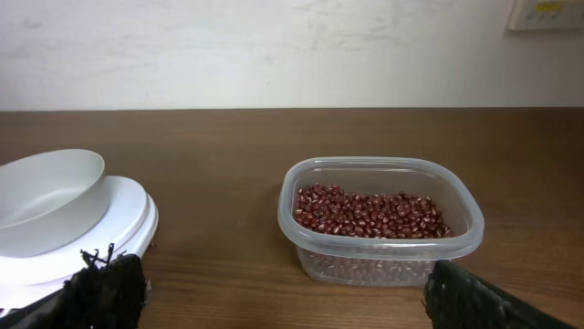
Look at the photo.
Operator: Would you say the surface at <221, 218> is behind the surface at <160, 180>, depth-wise, from the camera's view?
Robot: no
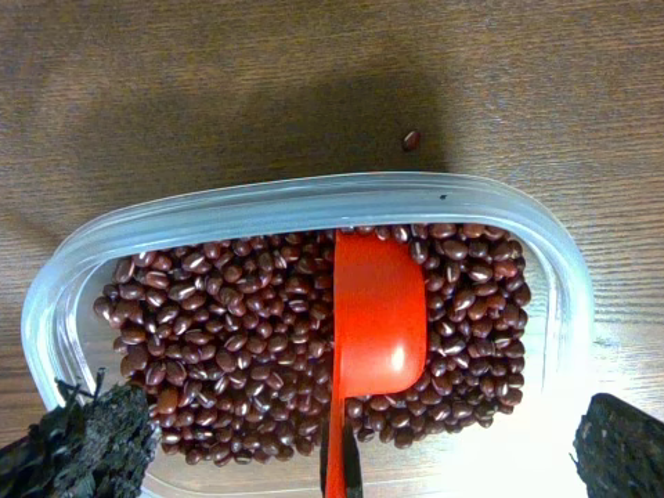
Operator: Would you say the surface at <426, 360> is behind the surface at <466, 139>, depth-wise, from the camera's view?
Robot: no
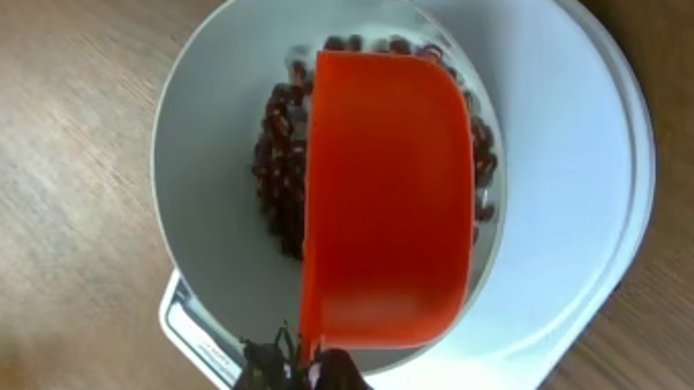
Operator: Would you say the surface at <550, 198> is behind the surface at <274, 94>, depth-wise, from the camera's view?
Robot: no
